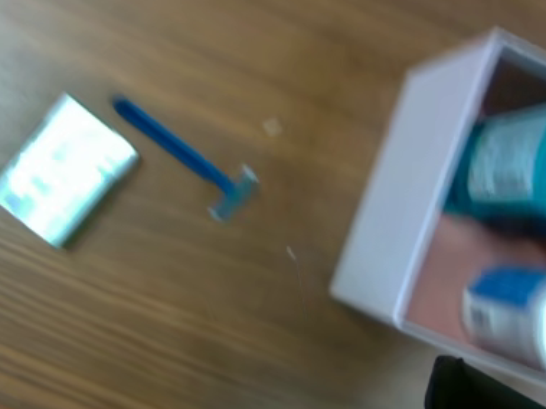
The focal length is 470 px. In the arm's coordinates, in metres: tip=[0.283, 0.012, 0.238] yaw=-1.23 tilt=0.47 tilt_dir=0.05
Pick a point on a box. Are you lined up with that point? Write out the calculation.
Box: pixel (417, 252)
Where the gripper would land: (152, 255)
Error right in the image ≈ 0.152 m
Error up in the image ≈ 0.011 m
Image right, in the arm's axes = (cos(yaw), sin(yaw)) = (cos(-1.23), sin(-1.23)) = (0.334, -0.942)
Image up, in the arm's axes = (-sin(yaw), cos(yaw)) = (0.942, 0.334)
Move = error right × image right + error up × image up = 0.152 × (0.334, -0.942) + 0.011 × (0.942, 0.334) = (0.061, -0.140) m
Target = tip + move = (0.283, 0.012) + (0.061, -0.140) = (0.344, -0.128) m
Length of the move = √(0.061² + (-0.140)²) = 0.153 m
Lined up (within 0.02 m)? 0.153 ≥ 0.02, so no
